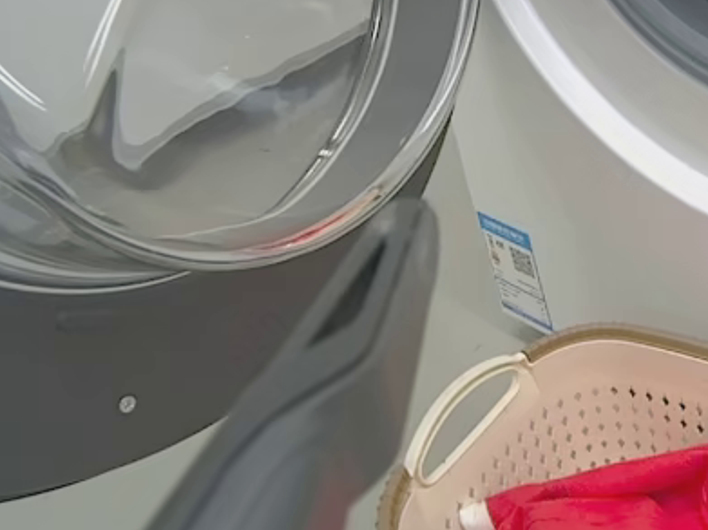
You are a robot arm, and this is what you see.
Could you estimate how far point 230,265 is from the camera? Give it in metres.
Maybe 0.350 metres.
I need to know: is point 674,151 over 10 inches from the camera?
yes
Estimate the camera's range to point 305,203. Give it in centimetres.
That's 37.3 centimetres.
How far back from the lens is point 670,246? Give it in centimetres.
Somewhere near 50.7 centimetres.
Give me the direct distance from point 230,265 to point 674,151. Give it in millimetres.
About 270 millimetres, straight-line.
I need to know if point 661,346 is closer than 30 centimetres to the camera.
no
